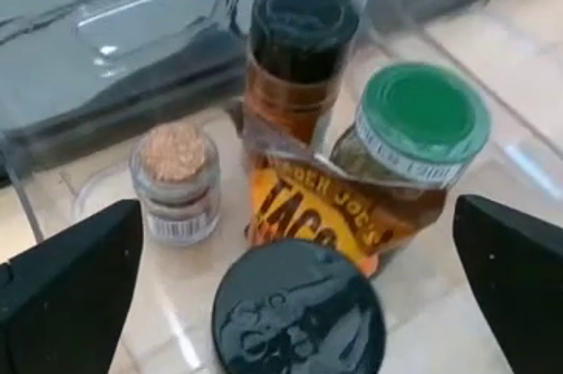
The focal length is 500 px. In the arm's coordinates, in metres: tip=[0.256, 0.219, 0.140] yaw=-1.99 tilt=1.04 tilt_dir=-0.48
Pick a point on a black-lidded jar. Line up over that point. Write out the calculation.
Black-lidded jar: at (300, 305)
Spot straight below the gripper: (277, 267)
Error right in the image ≈ 0.006 m
Error up in the image ≈ -0.009 m
Image right, in the arm's axes = (cos(yaw), sin(yaw)) = (cos(-1.99), sin(-1.99)) = (-0.407, -0.913)
Image up, in the arm's axes = (-sin(yaw), cos(yaw)) = (0.913, -0.407)
Move = error right × image right + error up × image up = 0.006 × (-0.407, -0.913) + (-0.009) × (0.913, -0.407) = (-0.011, -0.002) m
Goal = tip + move = (0.256, 0.219) + (-0.011, -0.002) = (0.245, 0.217) m
Length of the move = √((-0.011)² + (-0.002)²) = 0.011 m
Lined up before moving (within 0.02 m)? 0.011 < 0.02, so yes
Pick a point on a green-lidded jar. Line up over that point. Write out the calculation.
Green-lidded jar: at (416, 124)
Spot straight below the gripper: (277, 267)
Error right in the image ≈ 0.048 m
Error up in the image ≈ 0.051 m
Image right, in the arm's axes = (cos(yaw), sin(yaw)) = (cos(-1.99), sin(-1.99)) = (-0.407, -0.913)
Image up, in the arm's axes = (-sin(yaw), cos(yaw)) = (0.913, -0.407)
Move = error right × image right + error up × image up = 0.048 × (-0.407, -0.913) + 0.051 × (0.913, -0.407) = (0.027, -0.065) m
Goal = tip + move = (0.256, 0.219) + (0.027, -0.065) = (0.283, 0.154) m
Length of the move = √(0.027² + (-0.065)²) = 0.070 m
Lined up before moving (within 0.02 m)? 0.070 ≥ 0.02, so no
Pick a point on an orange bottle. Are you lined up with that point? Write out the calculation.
Orange bottle: at (300, 59)
Spot straight below the gripper: (277, 267)
Error right in the image ≈ 0.014 m
Error up in the image ≈ 0.092 m
Image right, in the arm's axes = (cos(yaw), sin(yaw)) = (cos(-1.99), sin(-1.99)) = (-0.407, -0.913)
Image up, in the arm's axes = (-sin(yaw), cos(yaw)) = (0.913, -0.407)
Move = error right × image right + error up × image up = 0.014 × (-0.407, -0.913) + 0.092 × (0.913, -0.407) = (0.078, -0.050) m
Goal = tip + move = (0.256, 0.219) + (0.078, -0.050) = (0.334, 0.169) m
Length of the move = √(0.078² + (-0.050)²) = 0.093 m
Lined up (within 0.02 m)? 0.093 ≥ 0.02, so no
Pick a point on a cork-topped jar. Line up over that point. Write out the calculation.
Cork-topped jar: at (175, 176)
Spot straight below the gripper: (277, 267)
Error right in the image ≈ -0.034 m
Error up in the image ≈ 0.064 m
Image right, in the arm's axes = (cos(yaw), sin(yaw)) = (cos(-1.99), sin(-1.99)) = (-0.407, -0.913)
Image up, in the arm's axes = (-sin(yaw), cos(yaw)) = (0.913, -0.407)
Move = error right × image right + error up × image up = -0.034 × (-0.407, -0.913) + 0.064 × (0.913, -0.407) = (0.072, 0.005) m
Goal = tip + move = (0.256, 0.219) + (0.072, 0.005) = (0.328, 0.224) m
Length of the move = √(0.072² + 0.005²) = 0.072 m
Lined up before moving (within 0.02 m)? 0.072 ≥ 0.02, so no
